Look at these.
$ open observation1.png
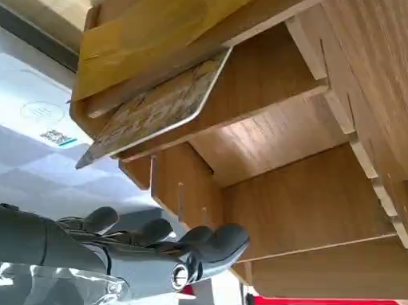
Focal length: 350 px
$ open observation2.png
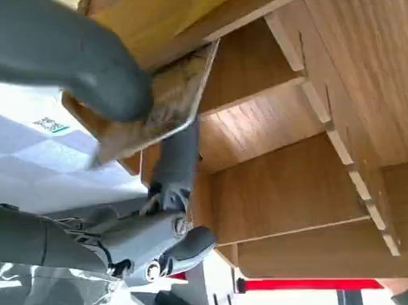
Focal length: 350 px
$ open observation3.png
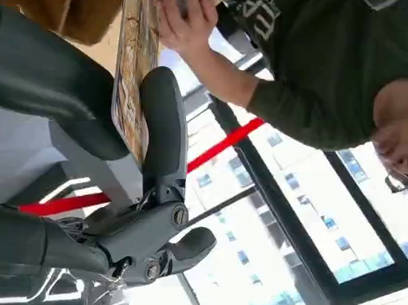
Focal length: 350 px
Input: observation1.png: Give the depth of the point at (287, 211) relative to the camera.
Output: 8.2 in
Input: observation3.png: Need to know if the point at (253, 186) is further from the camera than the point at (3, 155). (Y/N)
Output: Y
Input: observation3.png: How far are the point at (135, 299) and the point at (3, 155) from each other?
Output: 60.8 in
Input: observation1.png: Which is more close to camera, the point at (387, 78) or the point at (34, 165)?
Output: The point at (387, 78)
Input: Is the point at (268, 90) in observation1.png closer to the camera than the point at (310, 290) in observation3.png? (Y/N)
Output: Y
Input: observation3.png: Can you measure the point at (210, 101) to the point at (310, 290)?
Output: 77.4 in
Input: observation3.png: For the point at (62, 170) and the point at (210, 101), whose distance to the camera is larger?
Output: The point at (210, 101)
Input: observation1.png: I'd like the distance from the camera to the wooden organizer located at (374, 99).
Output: 6.9 in
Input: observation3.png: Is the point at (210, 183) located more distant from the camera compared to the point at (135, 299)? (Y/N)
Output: Y
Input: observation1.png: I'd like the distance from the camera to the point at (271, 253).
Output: 8.1 in
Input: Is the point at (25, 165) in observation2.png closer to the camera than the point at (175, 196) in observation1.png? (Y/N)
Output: N
